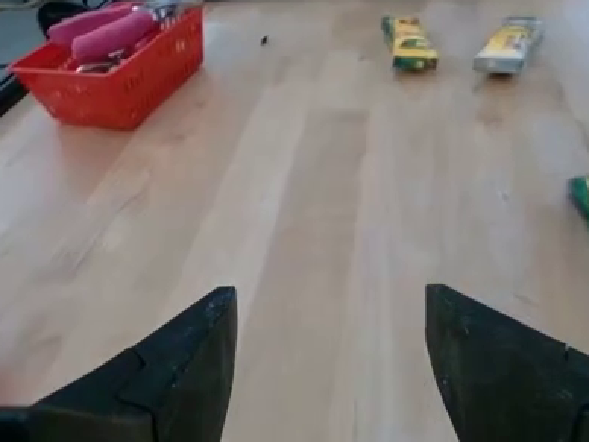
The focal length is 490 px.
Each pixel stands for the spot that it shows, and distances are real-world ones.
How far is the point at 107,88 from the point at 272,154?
0.135 metres

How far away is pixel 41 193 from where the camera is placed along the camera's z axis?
0.346m

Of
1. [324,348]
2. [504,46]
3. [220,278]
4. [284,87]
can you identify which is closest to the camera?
[324,348]

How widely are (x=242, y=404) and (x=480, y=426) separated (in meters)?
0.143

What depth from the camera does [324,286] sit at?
0.252m

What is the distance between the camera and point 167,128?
1.281 ft

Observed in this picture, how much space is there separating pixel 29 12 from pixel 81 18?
12.085ft

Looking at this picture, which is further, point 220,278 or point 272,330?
point 220,278

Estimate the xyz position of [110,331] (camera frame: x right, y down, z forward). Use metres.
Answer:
(-0.094, 0.056, 0.247)

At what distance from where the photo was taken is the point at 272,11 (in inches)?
21.96

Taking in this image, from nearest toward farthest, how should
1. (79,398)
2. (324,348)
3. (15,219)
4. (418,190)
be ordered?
(79,398) → (324,348) → (418,190) → (15,219)

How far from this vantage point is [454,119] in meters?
0.349

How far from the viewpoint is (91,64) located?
0.378m

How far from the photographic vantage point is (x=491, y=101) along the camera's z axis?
36.0 centimetres

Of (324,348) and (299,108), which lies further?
(299,108)

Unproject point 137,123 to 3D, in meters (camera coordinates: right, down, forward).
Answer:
(-0.128, -0.079, 0.396)

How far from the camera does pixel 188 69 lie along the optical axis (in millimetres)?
451

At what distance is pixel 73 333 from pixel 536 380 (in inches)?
9.29

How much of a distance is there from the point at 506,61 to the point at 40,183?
1.162 feet

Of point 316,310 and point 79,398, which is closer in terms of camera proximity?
point 79,398

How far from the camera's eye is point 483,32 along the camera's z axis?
445 mm

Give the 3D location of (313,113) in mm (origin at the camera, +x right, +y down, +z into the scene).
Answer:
(14, -83, 379)

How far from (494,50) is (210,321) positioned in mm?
359
